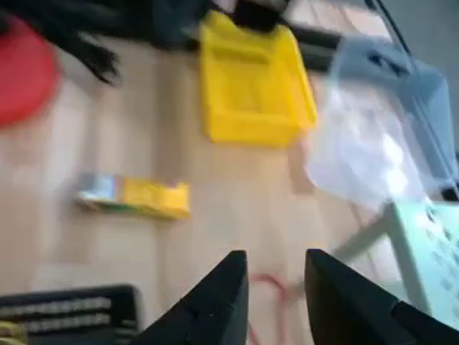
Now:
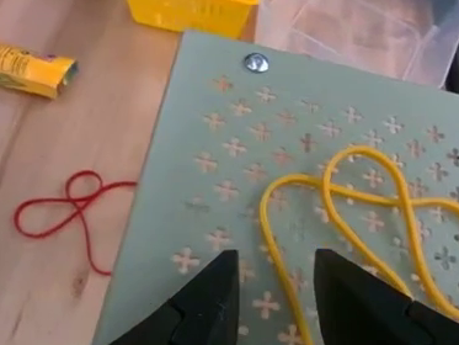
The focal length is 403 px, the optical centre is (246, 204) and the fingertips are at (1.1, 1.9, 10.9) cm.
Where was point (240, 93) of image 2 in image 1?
[440, 237]
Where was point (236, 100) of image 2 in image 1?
[441, 242]
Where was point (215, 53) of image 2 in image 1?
[418, 215]
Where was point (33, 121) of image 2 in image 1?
[169, 241]
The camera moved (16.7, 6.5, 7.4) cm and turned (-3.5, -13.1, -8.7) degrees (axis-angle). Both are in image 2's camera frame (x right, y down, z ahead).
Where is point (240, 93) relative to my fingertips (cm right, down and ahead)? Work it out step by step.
In image 1: (440, 237)
Lens distortion: small
Corrected for the turn = (440, 237) rotated by (3.5, 13.1, 8.7) degrees = (561, 256)
Parallax in x = 561 − 240 = 321 px
Pixels from centre = 561 − 246 = 315 px
Depth = (focal length × move right − pixels from centre × move ahead) / parallax = (403 × 16.7 − 315 × 7.4) / 321 = (6730.1 − 2331) / 321 = 4399.1 / 321 = 13.7 cm
Right of the camera = (x − centre x) × depth / focal length = (240 − 246) × 13.7 / 403 = -0.2 cm
Down from the camera = (y − centre y) × depth / focal length = (93 − 204) × 13.7 / 403 = -3.8 cm
Offset = (right, down, depth) − fingertips = (-0.2, -3.8, 13.7) − (1.1, 1.9, 10.9) = (-1.3, -5.7, 2.8) cm
Between the fingers? no
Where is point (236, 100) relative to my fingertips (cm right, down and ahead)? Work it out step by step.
In image 1: (441, 242)
Lens distortion: small
Corrected for the turn = (441, 242) rotated by (3.5, 13.1, 8.7) degrees = (561, 262)
Parallax in x = 561 − 236 = 325 px
Pixels from centre = 561 − 246 = 315 px
Depth = (focal length × move right − pixels from centre × move ahead) / parallax = (403 × 16.7 − 315 × 7.4) / 325 = (6730.1 − 2331) / 325 = 4399.1 / 325 = 13.5 cm
Right of the camera = (x − centre x) × depth / focal length = (236 − 246) × 13.5 / 403 = -0.3 cm
Down from the camera = (y − centre y) × depth / focal length = (100 − 204) × 13.5 / 403 = -3.5 cm
Offset = (right, down, depth) − fingertips = (-0.3, -3.5, 13.5) − (1.1, 1.9, 10.9) = (-1.4, -5.4, 2.6) cm
Between the fingers? no
